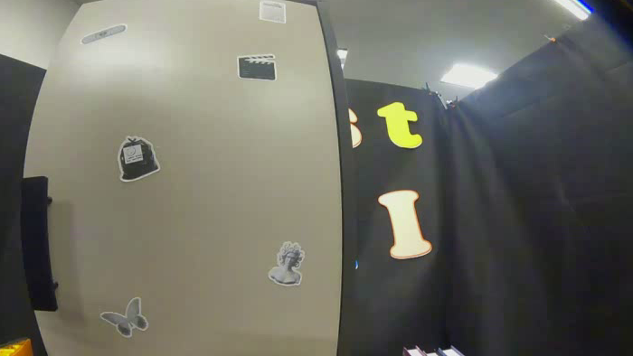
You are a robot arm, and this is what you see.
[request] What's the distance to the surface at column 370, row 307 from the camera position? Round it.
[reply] ~32 inches
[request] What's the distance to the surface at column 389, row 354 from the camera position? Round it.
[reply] ~30 inches
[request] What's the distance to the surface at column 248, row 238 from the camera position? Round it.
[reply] ~11 inches
